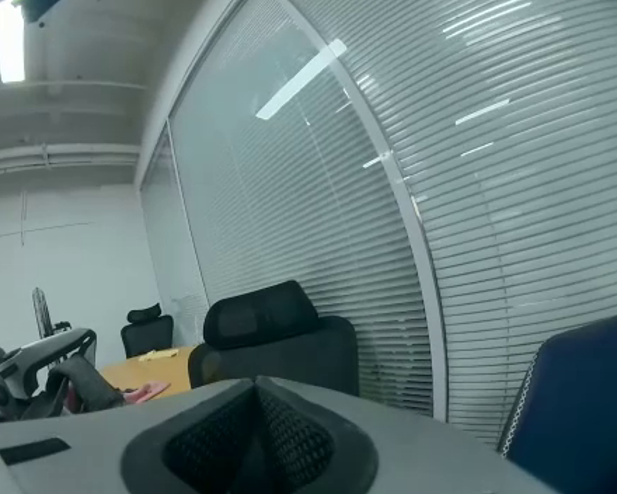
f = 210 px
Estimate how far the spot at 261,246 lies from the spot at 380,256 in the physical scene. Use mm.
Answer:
My estimate is 463 mm.
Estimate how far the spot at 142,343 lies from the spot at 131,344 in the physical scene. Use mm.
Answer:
My estimate is 114 mm.
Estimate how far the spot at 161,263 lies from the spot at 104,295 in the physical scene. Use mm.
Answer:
My estimate is 748 mm.
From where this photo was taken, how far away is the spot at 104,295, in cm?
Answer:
Maybe 141.5 cm.
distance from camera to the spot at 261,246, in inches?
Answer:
Maybe 33.0 in.
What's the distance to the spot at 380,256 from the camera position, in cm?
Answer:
58.3 cm or so.
